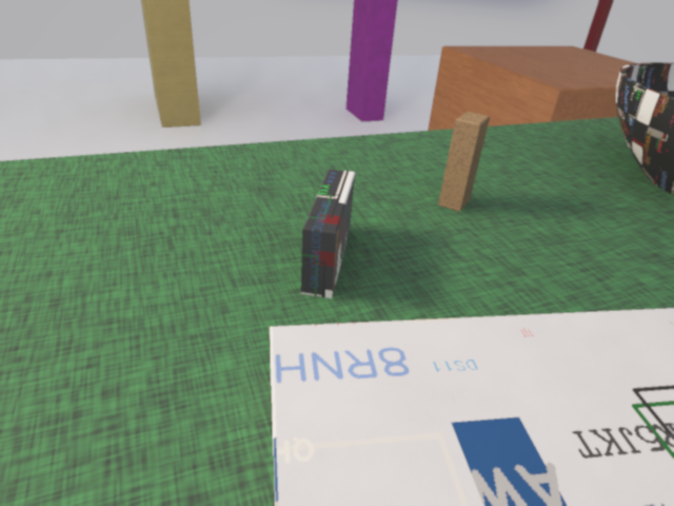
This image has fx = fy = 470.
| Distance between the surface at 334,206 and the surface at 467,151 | 11 cm |
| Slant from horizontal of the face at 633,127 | 62° |
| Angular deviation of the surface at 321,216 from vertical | 90° |
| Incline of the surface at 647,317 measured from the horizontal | 0° |
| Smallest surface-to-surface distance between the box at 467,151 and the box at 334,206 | 7 cm |
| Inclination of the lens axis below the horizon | 33° |
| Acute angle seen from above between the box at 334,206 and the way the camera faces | 6° |
